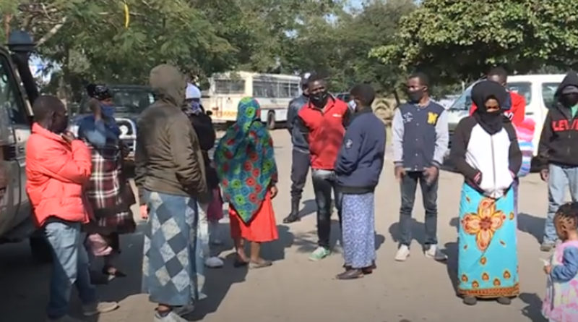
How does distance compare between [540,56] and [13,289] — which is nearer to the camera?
[13,289]

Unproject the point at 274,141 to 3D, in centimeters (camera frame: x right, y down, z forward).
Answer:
(-49, -68, 2641)

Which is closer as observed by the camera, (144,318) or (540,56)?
(144,318)

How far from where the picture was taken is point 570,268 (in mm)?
5000

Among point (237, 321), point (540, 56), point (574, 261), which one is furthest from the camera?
point (540, 56)

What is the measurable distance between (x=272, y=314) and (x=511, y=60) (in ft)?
55.4

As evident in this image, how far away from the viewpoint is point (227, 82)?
33.3m

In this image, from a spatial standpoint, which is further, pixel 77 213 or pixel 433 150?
pixel 433 150

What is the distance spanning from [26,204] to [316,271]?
9.40 ft

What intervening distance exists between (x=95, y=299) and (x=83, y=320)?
250 millimetres

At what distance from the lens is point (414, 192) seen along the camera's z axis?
25.5 feet

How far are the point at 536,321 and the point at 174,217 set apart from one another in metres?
2.91

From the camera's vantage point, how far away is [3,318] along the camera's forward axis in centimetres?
613

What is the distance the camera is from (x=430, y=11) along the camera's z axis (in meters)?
22.2

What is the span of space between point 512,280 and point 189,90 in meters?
3.64

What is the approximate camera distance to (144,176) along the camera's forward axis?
18.4 feet

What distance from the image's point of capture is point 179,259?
5523 mm

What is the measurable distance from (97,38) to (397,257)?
7.08 m

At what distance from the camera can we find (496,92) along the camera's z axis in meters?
6.04

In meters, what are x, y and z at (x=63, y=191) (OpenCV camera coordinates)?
(-1.63, 0.22, 5.50)

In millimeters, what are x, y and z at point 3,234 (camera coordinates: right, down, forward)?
(-2159, 557, 5758)

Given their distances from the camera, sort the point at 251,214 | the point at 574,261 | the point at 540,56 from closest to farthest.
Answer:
the point at 574,261 → the point at 251,214 → the point at 540,56

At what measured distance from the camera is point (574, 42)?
20.0 metres
